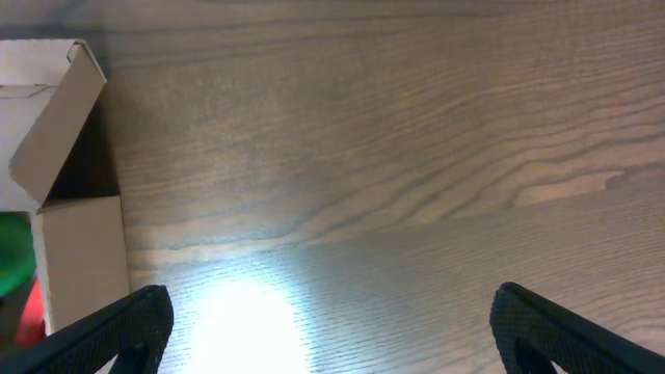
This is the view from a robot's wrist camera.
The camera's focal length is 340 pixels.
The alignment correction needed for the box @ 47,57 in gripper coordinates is 23.7 cm to the left and 5.3 cm up.
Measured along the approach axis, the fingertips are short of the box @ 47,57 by 22.4 cm.
